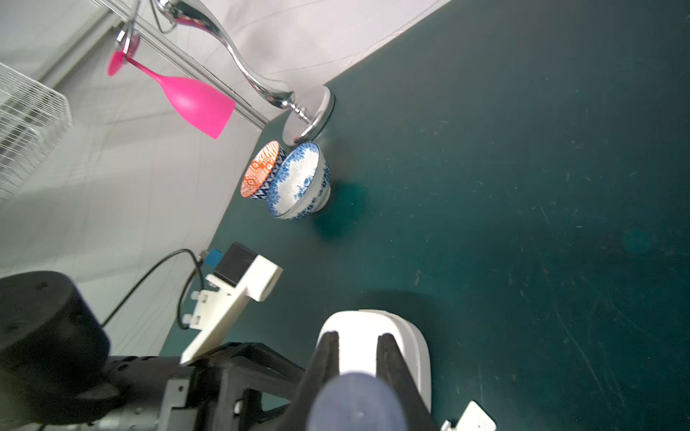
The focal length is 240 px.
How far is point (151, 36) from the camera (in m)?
0.577
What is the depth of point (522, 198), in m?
0.196
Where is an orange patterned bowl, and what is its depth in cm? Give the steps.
Location: (262, 169)
Endpoints: (249, 197), (277, 141)
Apparent size = √((277 - 249)² + (197 - 141)²) = 63 px
True size ≈ 11.3 cm
Depth = focal length × true size / apparent size = 240 × 11.3 / 63 = 43.0 cm
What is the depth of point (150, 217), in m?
0.601
